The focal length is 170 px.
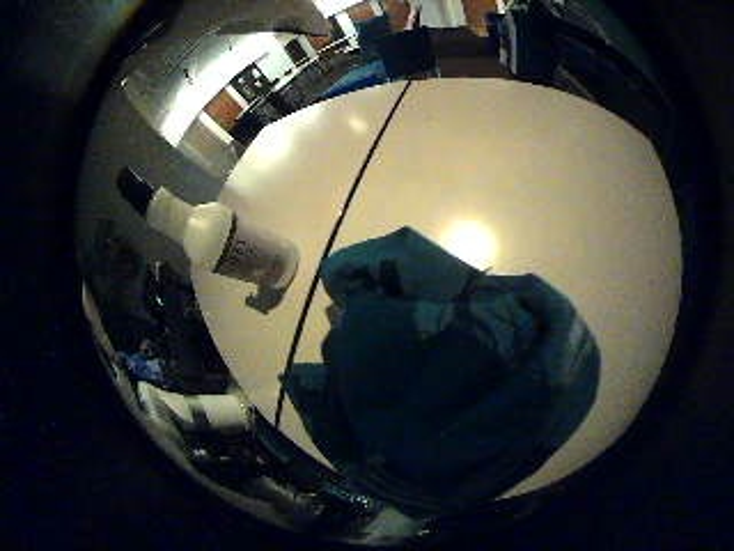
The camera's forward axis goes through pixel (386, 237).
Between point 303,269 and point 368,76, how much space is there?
1702 mm

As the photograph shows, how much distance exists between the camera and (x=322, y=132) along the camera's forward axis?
1.267 ft

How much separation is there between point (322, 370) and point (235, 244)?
17.2cm

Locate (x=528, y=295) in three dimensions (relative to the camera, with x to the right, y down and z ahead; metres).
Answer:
(0.108, 0.049, 0.106)

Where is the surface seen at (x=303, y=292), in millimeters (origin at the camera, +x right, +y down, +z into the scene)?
(-119, 83, 214)

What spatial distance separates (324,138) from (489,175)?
36.0 cm

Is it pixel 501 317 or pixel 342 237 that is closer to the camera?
pixel 501 317

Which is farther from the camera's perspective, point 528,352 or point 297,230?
point 297,230

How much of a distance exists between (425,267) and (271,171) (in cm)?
48.1

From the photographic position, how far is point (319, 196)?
278 mm

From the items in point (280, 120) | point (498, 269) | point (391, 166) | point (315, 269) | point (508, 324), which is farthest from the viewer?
point (280, 120)

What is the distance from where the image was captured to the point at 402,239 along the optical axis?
18.8 cm

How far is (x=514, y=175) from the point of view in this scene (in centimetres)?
19.7

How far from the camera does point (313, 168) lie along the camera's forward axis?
0.323 metres

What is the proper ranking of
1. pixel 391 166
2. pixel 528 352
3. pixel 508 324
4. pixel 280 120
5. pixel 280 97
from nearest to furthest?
pixel 528 352 → pixel 508 324 → pixel 391 166 → pixel 280 120 → pixel 280 97

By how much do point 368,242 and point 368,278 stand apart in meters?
0.047

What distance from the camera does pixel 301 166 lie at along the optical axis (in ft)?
1.135

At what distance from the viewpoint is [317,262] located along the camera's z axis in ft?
0.738

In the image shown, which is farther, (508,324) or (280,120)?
(280,120)

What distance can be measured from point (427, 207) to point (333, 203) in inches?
5.67

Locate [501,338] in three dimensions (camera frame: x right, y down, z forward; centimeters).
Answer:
(6.9, 6.7, 8.5)

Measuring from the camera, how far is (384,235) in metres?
0.211

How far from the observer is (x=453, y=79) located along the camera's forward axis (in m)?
0.336
